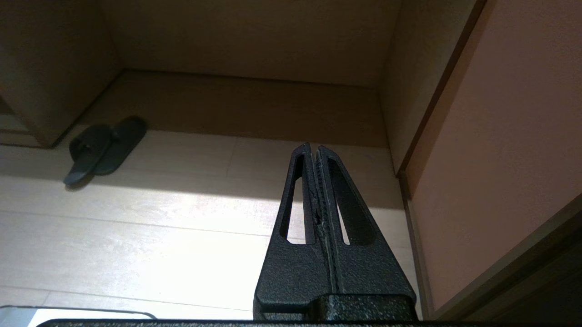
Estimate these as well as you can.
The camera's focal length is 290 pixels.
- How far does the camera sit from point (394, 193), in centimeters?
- That's 93.4 centimeters.
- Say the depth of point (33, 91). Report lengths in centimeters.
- Approximately 91.3 centimeters.
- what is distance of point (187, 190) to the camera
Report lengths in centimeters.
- I'd estimate 91.6 centimeters.
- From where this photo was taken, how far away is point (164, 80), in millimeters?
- 1305 millimeters from the camera.
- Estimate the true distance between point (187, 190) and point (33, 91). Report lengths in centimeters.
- I get 57.4 centimeters.
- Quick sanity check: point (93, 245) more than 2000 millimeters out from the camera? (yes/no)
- no
